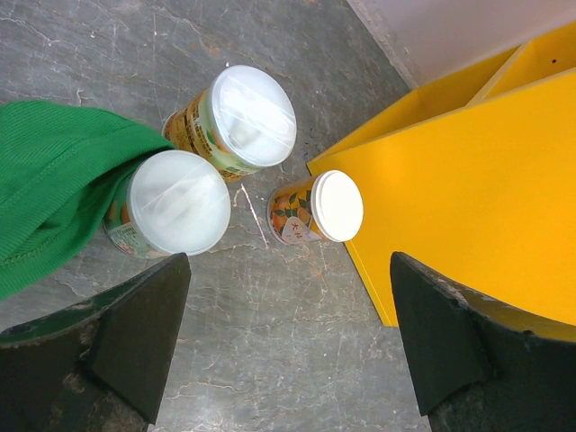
What's the forward offset of the white-lidded small can at (238, 123) from the fingertips along the tool axis? Reply in plain English. Answer: Something like 12.2 cm.
Which direction and how far sideways to align the fingertips with the white-lidded small can at (238, 123)? Reply in plain English. Answer: Close to 3.4 cm left.
How far apart sideways are the gripper tips and the green cloth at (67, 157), and in what direction? Reply in plain English. Answer: Approximately 12.8 cm left.
Are my finger tips less than 6.4 cm off from the white lid at (178, 197)? Answer: nope
Would the green cloth remain out ahead of the end effector after it moves 5 cm forward? Answer: yep
